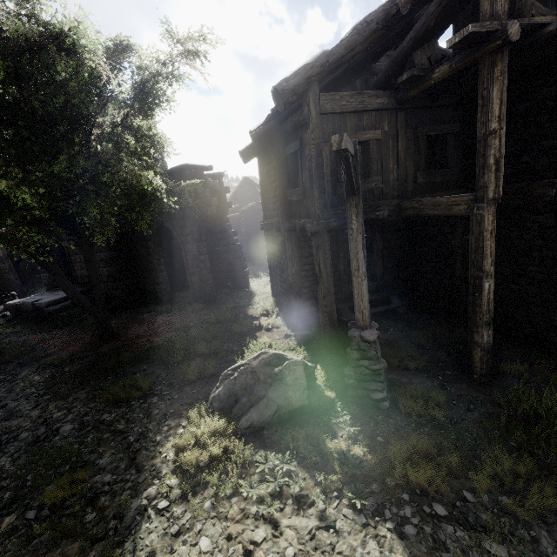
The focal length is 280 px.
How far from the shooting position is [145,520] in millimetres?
3850

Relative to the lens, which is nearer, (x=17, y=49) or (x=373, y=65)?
(x=17, y=49)

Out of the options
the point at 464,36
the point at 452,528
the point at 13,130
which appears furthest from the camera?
the point at 13,130

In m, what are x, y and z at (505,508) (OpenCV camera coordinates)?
(3.04, 3.09, 3.74)

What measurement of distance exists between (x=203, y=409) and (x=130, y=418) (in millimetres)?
1677

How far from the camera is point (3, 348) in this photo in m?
9.67

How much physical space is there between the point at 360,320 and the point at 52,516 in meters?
5.82

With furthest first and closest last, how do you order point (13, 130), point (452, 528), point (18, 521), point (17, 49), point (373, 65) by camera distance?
point (373, 65), point (13, 130), point (17, 49), point (18, 521), point (452, 528)

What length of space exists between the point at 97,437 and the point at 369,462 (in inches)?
203

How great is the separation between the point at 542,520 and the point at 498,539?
644mm

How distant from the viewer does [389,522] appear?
3611 mm

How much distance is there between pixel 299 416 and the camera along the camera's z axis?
5609mm

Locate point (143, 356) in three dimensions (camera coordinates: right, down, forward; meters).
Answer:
(-4.20, 2.42, 8.64)

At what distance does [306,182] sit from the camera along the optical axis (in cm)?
746

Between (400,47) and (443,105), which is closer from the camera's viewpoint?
(400,47)

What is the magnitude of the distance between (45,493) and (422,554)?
5366 mm

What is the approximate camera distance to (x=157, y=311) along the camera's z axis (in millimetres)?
13695

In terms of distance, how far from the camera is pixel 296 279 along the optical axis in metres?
9.62

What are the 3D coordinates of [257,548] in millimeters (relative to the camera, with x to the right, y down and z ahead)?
(-261, 3309, 3410)

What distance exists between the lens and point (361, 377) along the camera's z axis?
580cm

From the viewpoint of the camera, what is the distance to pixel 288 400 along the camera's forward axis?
5371 mm

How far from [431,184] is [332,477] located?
24.9 ft
